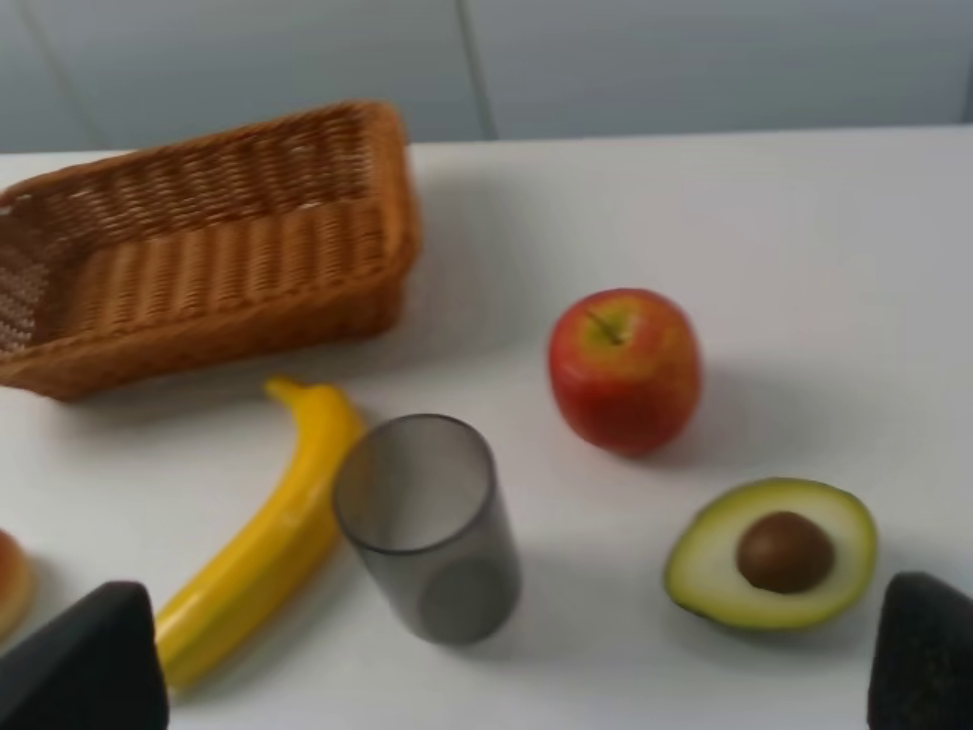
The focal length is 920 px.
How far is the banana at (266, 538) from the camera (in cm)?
47.2
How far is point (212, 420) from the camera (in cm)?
56.6
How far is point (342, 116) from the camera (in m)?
0.650
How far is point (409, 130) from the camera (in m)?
0.857
